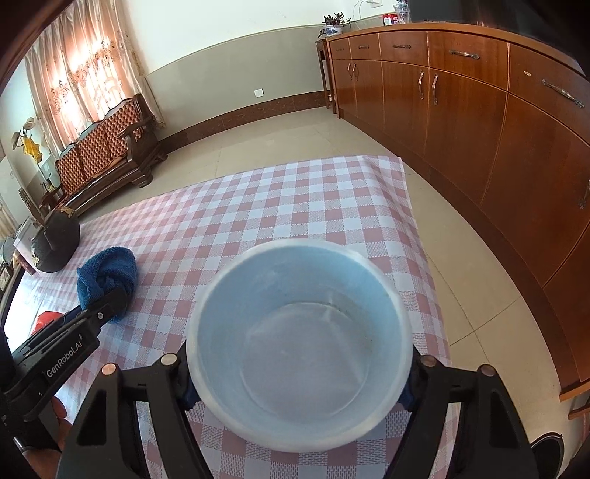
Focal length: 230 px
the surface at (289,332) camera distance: 11.5 cm
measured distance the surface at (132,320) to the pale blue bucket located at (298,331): 15.4 cm
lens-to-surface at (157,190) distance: 146.3 cm
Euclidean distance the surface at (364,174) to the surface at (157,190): 174.1 cm
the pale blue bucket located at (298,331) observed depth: 11.4 cm
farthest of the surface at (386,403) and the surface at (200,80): The surface at (200,80)
